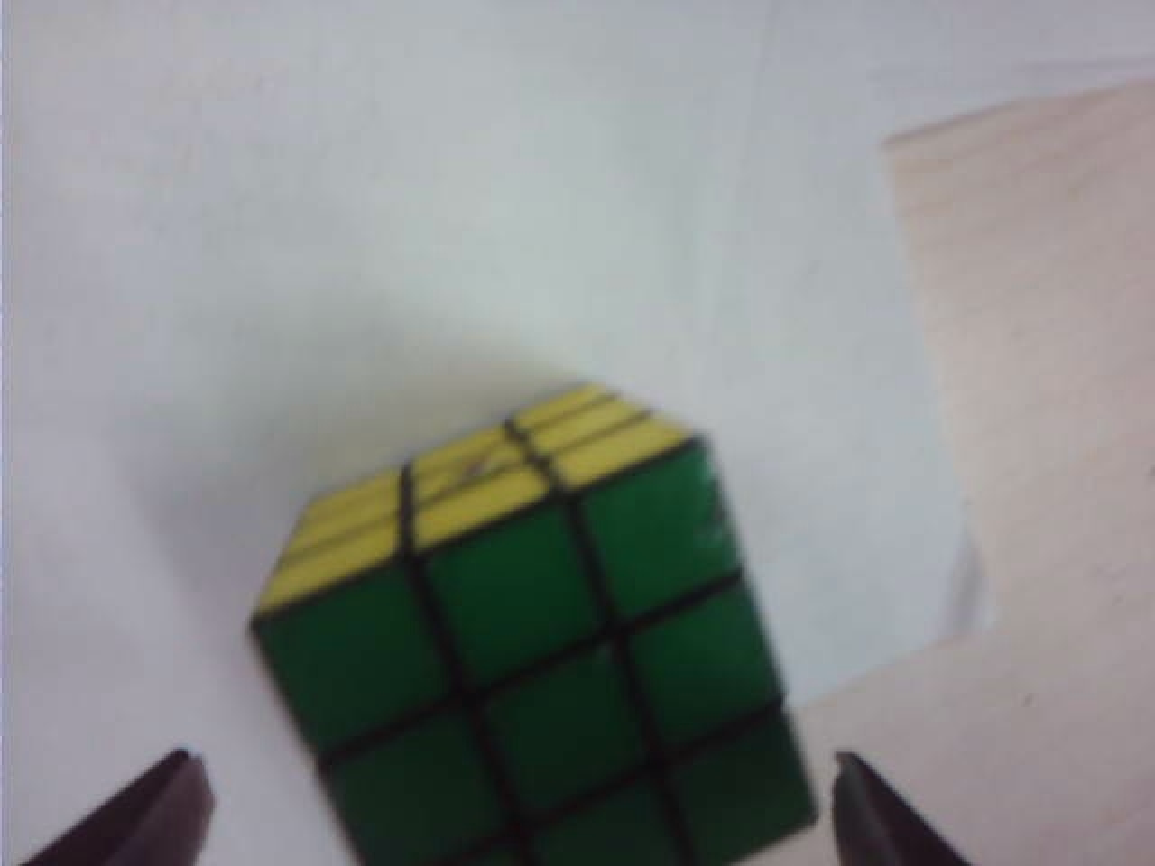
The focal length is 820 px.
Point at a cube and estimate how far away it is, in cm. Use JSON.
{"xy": [511, 632], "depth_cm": 9.6}
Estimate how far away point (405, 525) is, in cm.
10.4
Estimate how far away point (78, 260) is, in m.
0.13
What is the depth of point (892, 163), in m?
0.16
